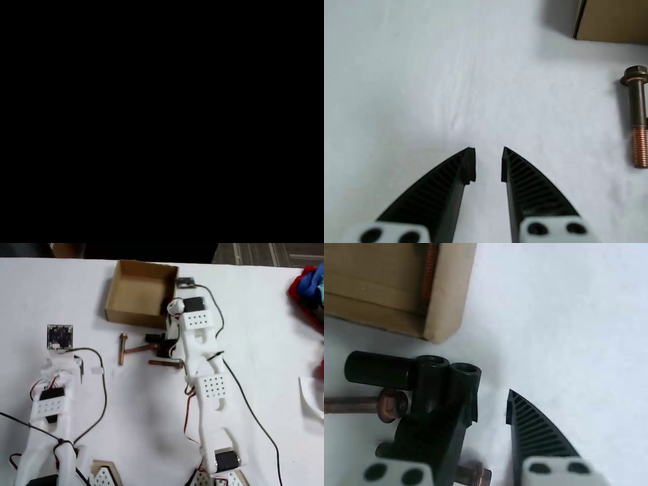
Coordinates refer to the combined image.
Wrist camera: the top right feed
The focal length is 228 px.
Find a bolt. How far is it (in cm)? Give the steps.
Pixel: (639, 121)
Opposite edges: (634, 66), (634, 166)
Span in the image = 166 − 66 = 100 px
Real span ≈ 7.6 cm
Depth = focal length × real span / span in the image = 228 × 7.6 / 100 = 17.3 cm
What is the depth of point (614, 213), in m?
0.155
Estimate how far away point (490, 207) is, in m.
0.169
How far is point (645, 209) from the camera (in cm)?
15.3
